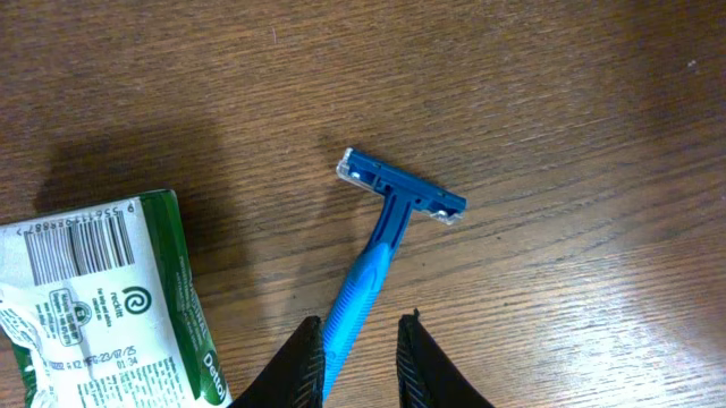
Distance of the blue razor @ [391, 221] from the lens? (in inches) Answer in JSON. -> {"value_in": 4.7}
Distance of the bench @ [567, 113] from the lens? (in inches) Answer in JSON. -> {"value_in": 4.9}
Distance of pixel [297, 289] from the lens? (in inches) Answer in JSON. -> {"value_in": 5.1}
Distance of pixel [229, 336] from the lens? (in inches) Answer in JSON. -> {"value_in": 5.2}
